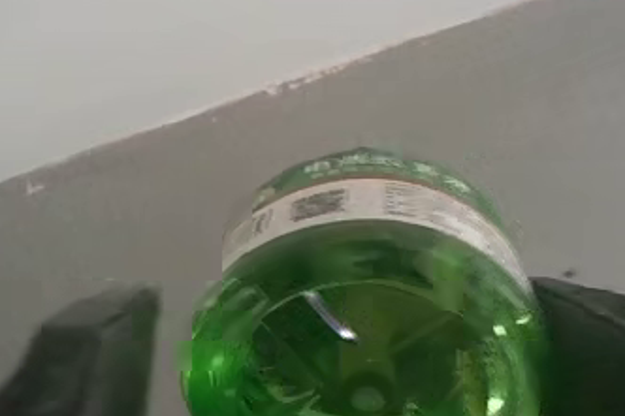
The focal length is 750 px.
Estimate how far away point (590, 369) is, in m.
0.083
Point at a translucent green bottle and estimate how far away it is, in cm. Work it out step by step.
Location: (364, 362)
Endpoints: (195, 323), (541, 347)
Size in the image = √((541 - 195)² + (347 - 323)²) = 347 px
Physical size ≈ 4.2 cm
Distance from the camera = focal length × physical size / size in the image = 750 × 4.2 / 347 = 9.1 cm
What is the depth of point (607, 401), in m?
0.078
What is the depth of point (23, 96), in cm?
49.5
